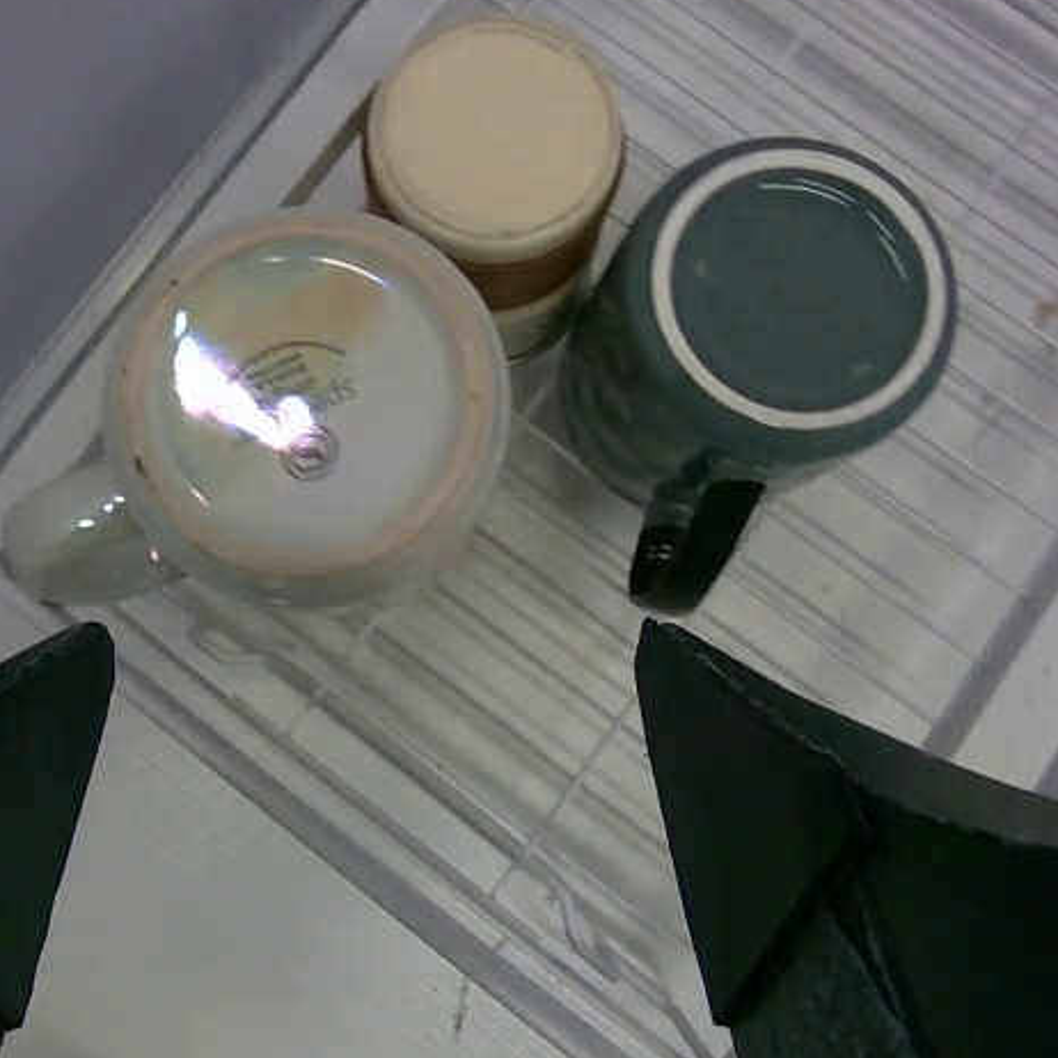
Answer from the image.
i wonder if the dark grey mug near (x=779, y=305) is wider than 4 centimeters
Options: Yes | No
Yes
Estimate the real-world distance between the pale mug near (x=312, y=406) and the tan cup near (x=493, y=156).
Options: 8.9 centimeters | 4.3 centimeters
8.9 centimeters
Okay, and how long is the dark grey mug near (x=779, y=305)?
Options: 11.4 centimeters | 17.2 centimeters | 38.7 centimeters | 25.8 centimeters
11.4 centimeters
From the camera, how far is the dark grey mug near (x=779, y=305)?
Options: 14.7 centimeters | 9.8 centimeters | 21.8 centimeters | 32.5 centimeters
21.8 centimeters
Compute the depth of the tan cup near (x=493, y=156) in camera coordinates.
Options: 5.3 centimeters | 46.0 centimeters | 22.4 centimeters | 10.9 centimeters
22.4 centimeters
